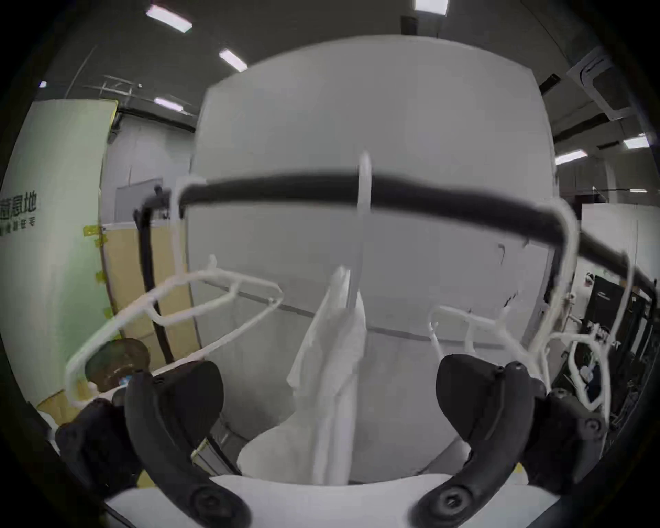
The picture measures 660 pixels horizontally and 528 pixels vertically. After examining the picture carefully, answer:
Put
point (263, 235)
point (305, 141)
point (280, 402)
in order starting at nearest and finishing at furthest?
point (305, 141) → point (263, 235) → point (280, 402)

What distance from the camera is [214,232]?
59.4 cm

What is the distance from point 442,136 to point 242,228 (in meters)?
0.552

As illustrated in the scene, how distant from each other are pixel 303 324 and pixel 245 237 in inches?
11.86

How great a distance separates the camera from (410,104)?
0.918 feet

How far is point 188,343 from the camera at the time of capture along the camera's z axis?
2.426 feet

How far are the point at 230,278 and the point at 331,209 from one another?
1.356 feet

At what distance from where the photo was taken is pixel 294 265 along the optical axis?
0.490 m

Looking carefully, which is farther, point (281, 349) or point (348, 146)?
point (281, 349)

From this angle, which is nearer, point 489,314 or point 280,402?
point 489,314

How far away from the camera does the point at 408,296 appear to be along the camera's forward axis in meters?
0.377

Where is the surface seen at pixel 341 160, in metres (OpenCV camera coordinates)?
(0.024, -0.218, 0.371)

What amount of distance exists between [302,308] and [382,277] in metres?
0.230

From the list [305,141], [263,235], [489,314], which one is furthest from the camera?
[263,235]

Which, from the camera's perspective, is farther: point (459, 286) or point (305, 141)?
point (305, 141)

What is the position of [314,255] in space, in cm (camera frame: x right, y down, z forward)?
(-3.8, -2.1, 46.1)

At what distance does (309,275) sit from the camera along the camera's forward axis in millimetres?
477

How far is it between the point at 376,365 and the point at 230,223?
1.907ft

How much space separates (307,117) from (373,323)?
516 millimetres

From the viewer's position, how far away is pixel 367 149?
13.36 inches

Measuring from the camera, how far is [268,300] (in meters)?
0.546

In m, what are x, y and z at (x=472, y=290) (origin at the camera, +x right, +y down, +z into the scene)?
(0.283, 0.052, 0.319)

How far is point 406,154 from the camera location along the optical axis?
313mm
